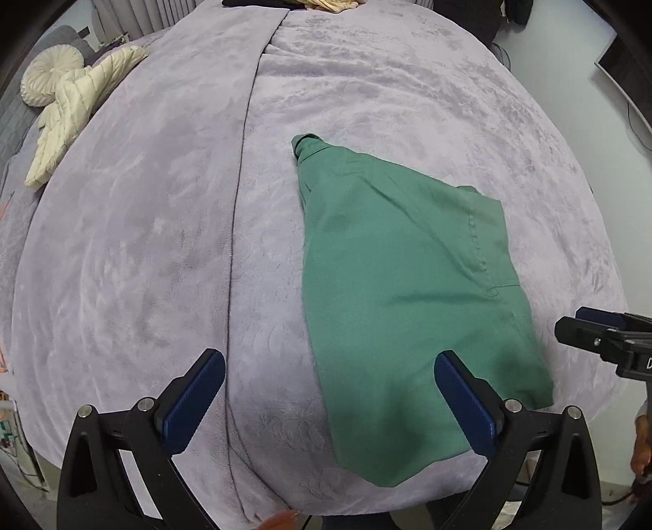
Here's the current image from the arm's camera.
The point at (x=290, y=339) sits 23.2 centimetres from the camera.
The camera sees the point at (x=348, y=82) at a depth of 33.2 centimetres.
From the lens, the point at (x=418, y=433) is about 16.4 centimetres away.
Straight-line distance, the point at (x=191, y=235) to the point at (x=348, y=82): 35.0 centimetres.
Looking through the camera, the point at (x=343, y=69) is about 34.2 centimetres away.
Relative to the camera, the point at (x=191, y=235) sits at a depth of 24.4 centimetres.
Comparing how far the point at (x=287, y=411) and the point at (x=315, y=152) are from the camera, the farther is the point at (x=315, y=152).
